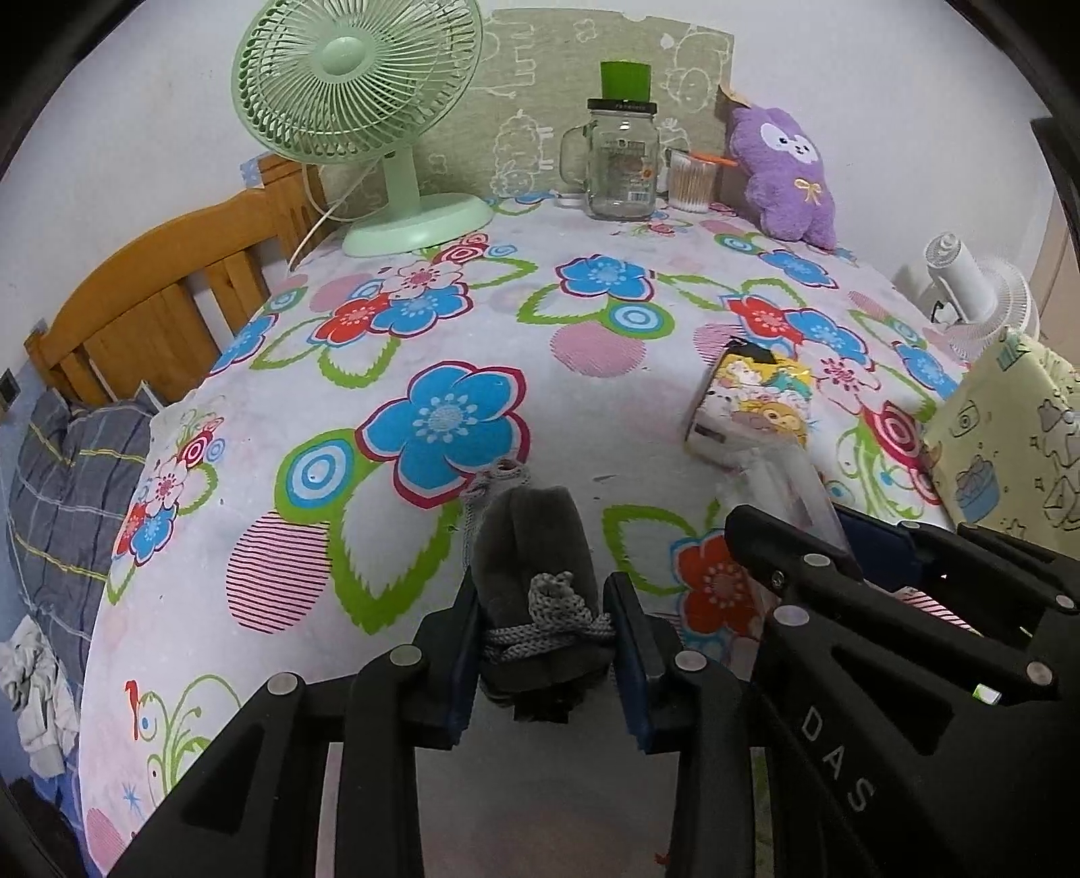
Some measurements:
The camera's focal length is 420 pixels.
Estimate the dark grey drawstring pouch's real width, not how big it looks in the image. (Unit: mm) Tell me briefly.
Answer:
To fit around the dark grey drawstring pouch, the fingers should spread 27 mm.
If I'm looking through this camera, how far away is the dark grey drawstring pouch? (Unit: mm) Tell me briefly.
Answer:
The z-distance from the camera to the dark grey drawstring pouch is 87 mm.
